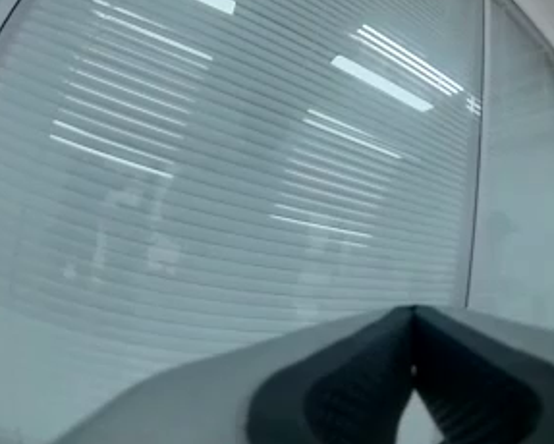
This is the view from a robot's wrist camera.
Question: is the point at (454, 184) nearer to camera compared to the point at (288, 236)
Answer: no

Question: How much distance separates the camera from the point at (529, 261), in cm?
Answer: roughly 88.9 cm

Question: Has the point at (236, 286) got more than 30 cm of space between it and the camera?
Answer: yes

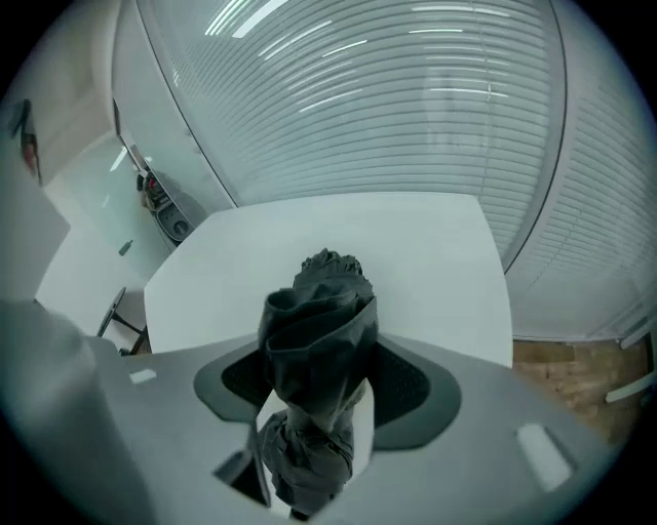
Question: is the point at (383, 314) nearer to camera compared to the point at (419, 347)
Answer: no

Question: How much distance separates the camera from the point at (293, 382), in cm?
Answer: roughly 6.6 cm

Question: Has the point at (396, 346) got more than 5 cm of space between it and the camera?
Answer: yes

